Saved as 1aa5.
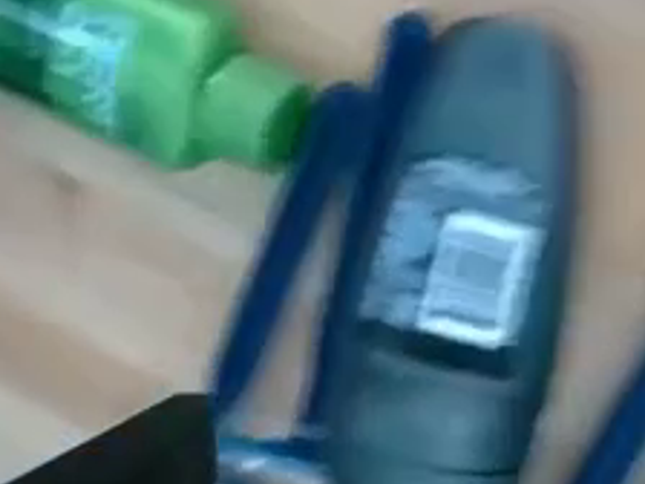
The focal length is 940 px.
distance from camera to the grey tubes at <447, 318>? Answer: 0.173 meters.
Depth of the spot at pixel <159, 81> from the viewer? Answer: 0.201 meters.
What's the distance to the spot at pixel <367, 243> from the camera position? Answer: 0.186 meters.
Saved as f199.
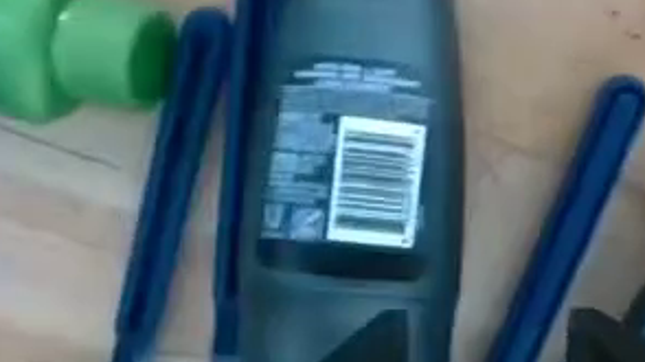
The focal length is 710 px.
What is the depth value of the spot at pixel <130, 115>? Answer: 0.175 meters.
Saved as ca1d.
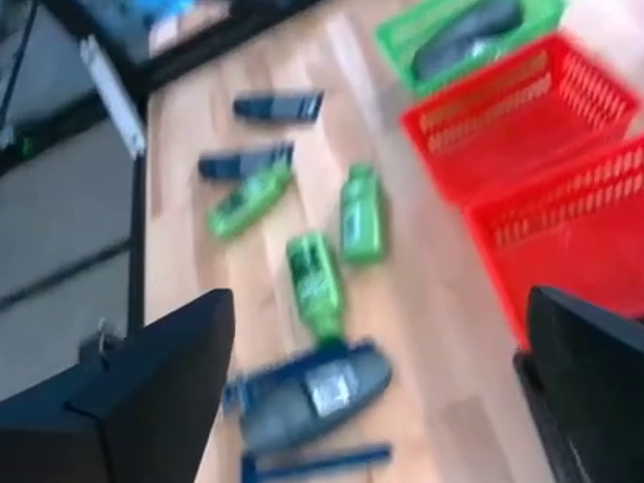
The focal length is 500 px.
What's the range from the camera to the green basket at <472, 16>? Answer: 0.470 meters.
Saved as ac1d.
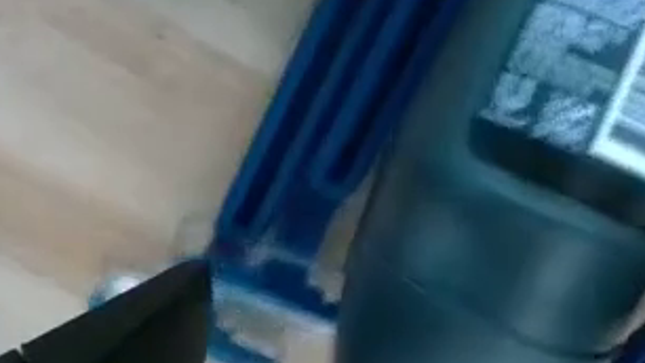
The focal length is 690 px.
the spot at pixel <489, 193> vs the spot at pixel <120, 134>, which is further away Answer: The spot at pixel <120, 134>.
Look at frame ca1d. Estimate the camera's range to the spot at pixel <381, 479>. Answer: 0.339 meters.
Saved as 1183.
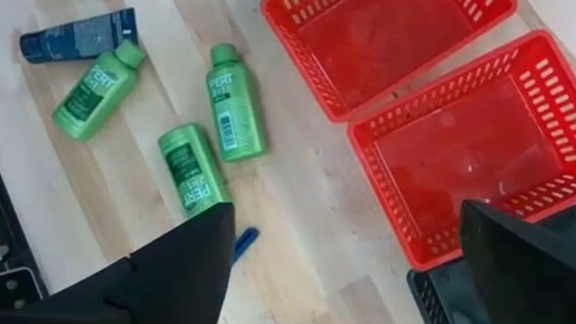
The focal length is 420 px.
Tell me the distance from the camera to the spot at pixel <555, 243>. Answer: 0.076 meters.
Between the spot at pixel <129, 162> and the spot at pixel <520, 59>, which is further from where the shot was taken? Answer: The spot at pixel <129, 162>.
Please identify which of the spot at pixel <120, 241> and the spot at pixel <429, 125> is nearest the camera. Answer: The spot at pixel <429, 125>.
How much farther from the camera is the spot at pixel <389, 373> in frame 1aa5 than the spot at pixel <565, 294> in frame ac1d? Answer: 0.090 meters.
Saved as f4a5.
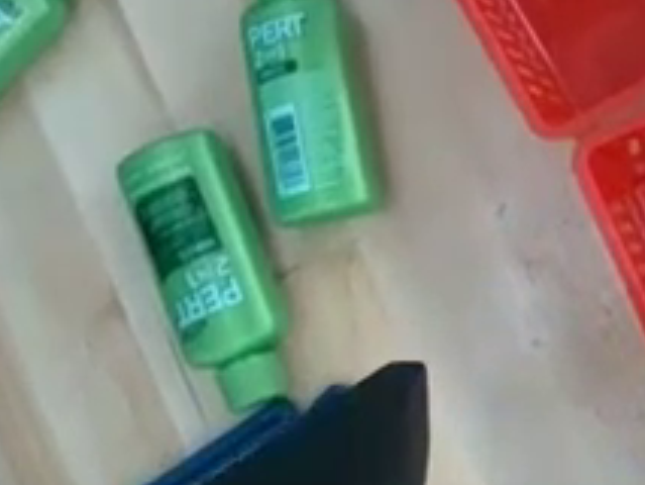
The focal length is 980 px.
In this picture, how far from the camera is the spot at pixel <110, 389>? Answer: 0.392 meters.
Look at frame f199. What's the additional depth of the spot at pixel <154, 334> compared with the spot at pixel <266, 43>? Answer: 0.045 meters.
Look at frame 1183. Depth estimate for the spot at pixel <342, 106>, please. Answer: 0.349 meters.
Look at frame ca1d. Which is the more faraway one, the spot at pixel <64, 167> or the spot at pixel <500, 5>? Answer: The spot at pixel <64, 167>.
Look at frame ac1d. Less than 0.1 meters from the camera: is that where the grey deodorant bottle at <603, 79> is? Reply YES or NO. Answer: YES.
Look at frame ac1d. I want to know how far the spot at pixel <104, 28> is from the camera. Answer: 0.134 meters.
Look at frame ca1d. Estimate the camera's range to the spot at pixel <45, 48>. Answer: 3.292 meters.
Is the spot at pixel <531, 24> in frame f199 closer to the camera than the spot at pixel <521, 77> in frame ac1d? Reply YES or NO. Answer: NO.
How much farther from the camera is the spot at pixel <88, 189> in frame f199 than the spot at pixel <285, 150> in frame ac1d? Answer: 0.058 meters.
